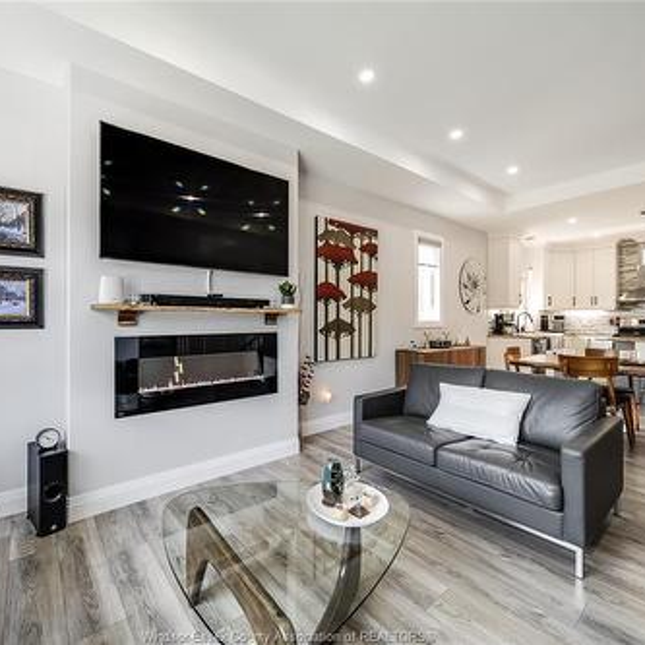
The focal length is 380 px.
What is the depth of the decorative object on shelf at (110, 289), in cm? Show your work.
Edges: (110, 275), (110, 304)
True size ≈ 18.6 cm
Size in pixels = 304 - 275 = 29 px
Depth = focal length * true size / size in pixels = 380 * 18.6 / 29 = 243.7 cm
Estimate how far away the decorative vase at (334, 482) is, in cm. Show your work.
Edges: (335, 459), (330, 506)
True size ≈ 22.7 cm
Size in pixels = sqrt((335 - 330)^2 + (506 - 459)^2) = 47 px
Depth = focal length * true size / size in pixels = 380 * 22.7 / 47 = 183.5 cm
